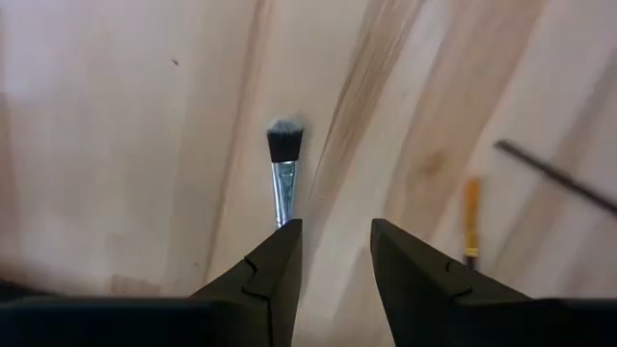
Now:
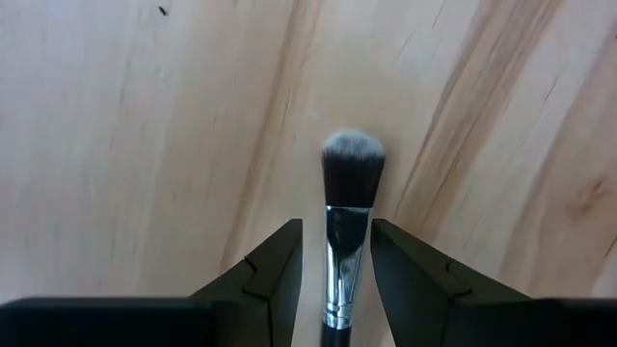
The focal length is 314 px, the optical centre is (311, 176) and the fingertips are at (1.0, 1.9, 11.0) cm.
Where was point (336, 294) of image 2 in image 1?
[280, 214]
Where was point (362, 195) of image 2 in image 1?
[291, 154]
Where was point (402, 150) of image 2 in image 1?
[315, 125]
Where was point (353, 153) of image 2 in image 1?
[282, 131]
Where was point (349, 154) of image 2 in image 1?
[280, 132]
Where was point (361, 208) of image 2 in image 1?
[291, 161]
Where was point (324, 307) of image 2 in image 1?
[275, 220]
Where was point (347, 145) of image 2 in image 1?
[279, 126]
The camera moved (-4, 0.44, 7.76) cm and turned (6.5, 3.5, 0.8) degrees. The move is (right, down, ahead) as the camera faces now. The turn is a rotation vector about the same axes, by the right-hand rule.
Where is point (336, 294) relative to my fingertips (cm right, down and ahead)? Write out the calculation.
In image 1: (280, 214)
Lens distortion: small
Corrected for the turn = (280, 214) rotated by (-6.5, -3.5, -0.8) degrees = (260, 252)
Shift in x = 260 - 336 = -76 px
Pixels from centre = 260 - 311 = -51 px
Depth = (focal length · move right - pixels from centre · move ahead) / shift = (314 · (-4) - (-51) · 7.76) / (-76) = (-1256 - (-395.76)) / (-76) = -860.24 / (-76) = 11.3 cm
Right of the camera = (x - centre x) · depth / focal length = (336 - 311) · 11.3 / 314 = 0.9 cm
Down from the camera = (y - centre y) · depth / focal length = (294 - 176) · 11.3 / 314 = 4.2 cm
Offset = (right, down, depth) - fingertips = (0.9, 4.2, 11.3) - (1.0, 1.9, 11.0) = (-0.1, 2.3, 0.3) cm
Is that point where the fingertips would close? no
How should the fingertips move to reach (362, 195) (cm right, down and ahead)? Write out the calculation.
In image 1: (291, 154)
Lens distortion: small
Corrected for the turn = (291, 154) rotated by (-6.5, -3.5, -0.8) degrees = (272, 190)
Shift in x = 272 - 362 = -90 px
Pixels from centre = 272 - 311 = -39 px
Depth = (focal length · move right - pixels from centre · move ahead) / shift = (314 · (-4) - (-39) · 7.76) / (-90) = (-1256 - (-302.64)) / (-90) = -953.36 / (-90) = 10.6 cm
Right of the camera = (x - centre x) · depth / focal length = (362 - 311) · 10.6 / 314 = 1.7 cm
Down from the camera = (y - centre y) · depth / focal length = (195 - 176) · 10.6 / 314 = 0.6 cm
Offset = (right, down, depth) - fingertips = (1.7, 0.6, 10.6) - (1.0, 1.9, 11.0) = (0.7, -1.3, -0.4) cm
Is that point where the fingertips would close? maybe
